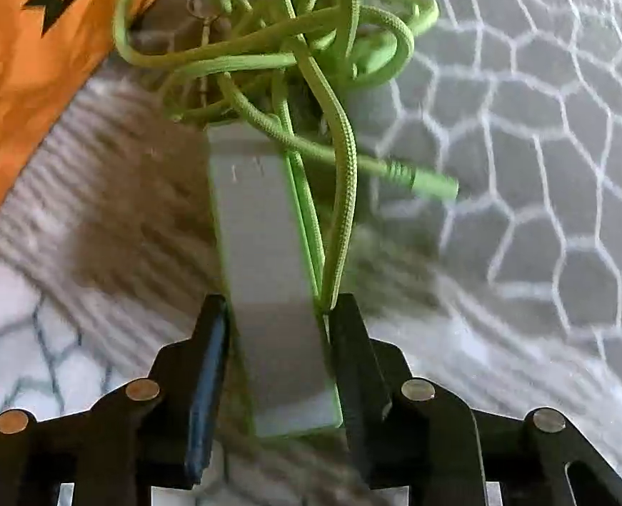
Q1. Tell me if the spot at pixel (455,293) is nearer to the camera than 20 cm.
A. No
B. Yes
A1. B

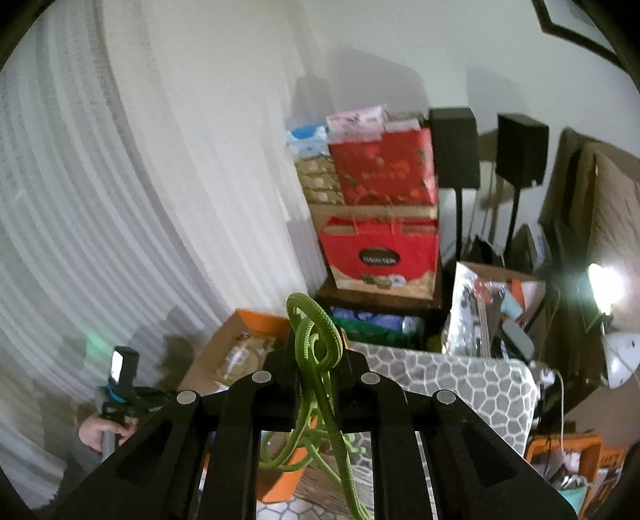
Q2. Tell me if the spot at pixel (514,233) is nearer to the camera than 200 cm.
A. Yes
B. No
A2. A

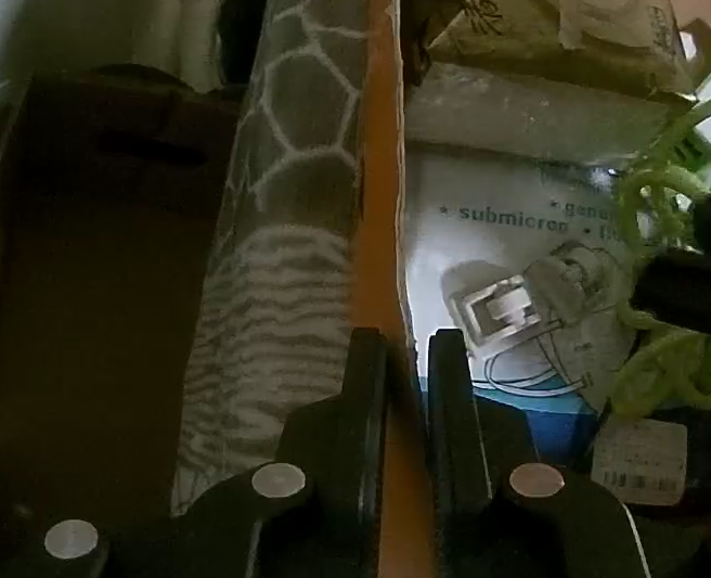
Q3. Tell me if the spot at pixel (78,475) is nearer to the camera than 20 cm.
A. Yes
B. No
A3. B

